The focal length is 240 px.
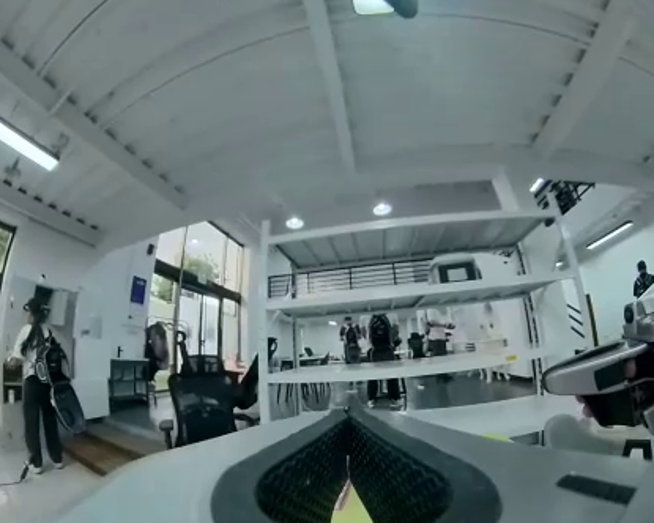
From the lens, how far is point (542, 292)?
140.8 centimetres

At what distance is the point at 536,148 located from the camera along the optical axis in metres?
1.806

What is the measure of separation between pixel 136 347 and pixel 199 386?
9.188 feet

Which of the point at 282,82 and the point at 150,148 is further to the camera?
the point at 150,148

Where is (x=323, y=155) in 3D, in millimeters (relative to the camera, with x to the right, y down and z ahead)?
(-35, -989, 2155)

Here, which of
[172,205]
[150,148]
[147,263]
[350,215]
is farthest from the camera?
[350,215]

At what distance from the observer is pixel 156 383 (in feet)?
11.210

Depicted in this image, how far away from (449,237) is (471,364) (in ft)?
2.868

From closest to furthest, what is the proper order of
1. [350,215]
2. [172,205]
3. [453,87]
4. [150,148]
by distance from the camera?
1. [453,87]
2. [150,148]
3. [172,205]
4. [350,215]

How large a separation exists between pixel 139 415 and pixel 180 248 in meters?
3.448

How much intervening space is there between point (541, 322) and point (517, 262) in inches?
20.64

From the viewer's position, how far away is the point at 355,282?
717.8cm

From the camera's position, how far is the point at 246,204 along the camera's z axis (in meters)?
2.429

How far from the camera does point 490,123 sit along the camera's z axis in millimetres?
1715

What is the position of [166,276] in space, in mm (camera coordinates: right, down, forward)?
(-3219, 230, 4314)

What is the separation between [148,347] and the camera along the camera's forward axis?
3.409m

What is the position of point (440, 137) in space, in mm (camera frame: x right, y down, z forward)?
(1004, -1147, 1945)

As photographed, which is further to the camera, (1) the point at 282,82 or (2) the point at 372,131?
(2) the point at 372,131

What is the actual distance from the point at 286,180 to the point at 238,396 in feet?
7.333

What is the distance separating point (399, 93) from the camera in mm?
1572

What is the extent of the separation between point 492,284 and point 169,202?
2917 millimetres

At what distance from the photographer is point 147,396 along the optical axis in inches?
117.88

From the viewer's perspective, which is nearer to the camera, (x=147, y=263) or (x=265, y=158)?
(x=265, y=158)
